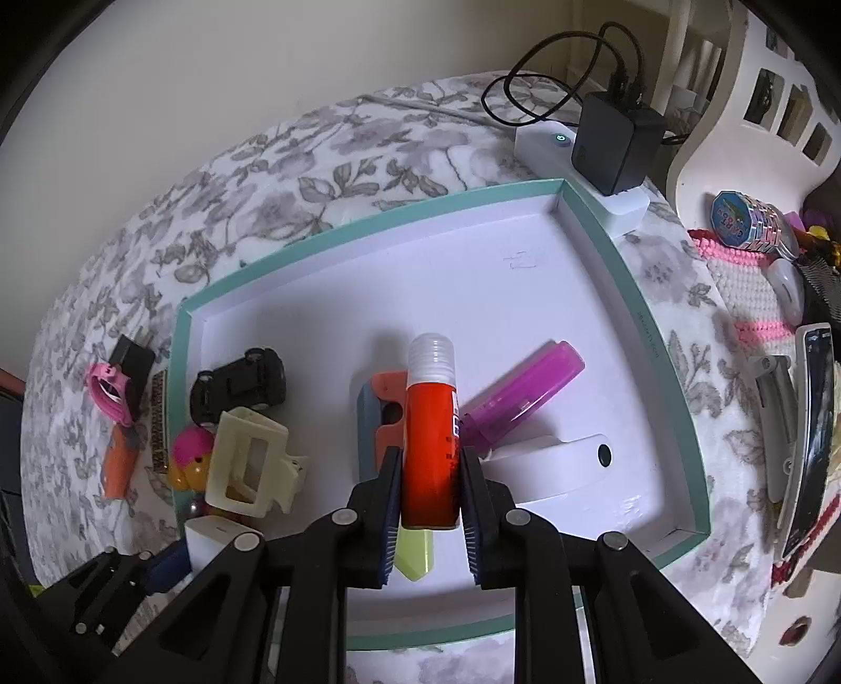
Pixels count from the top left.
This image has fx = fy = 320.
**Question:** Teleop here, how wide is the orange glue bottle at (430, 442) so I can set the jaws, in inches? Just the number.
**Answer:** 0.7

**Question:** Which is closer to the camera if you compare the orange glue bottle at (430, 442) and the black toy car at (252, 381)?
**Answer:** orange glue bottle

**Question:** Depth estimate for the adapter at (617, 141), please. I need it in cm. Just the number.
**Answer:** 12.7

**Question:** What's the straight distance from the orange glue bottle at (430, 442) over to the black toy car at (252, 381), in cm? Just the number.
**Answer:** 11.4

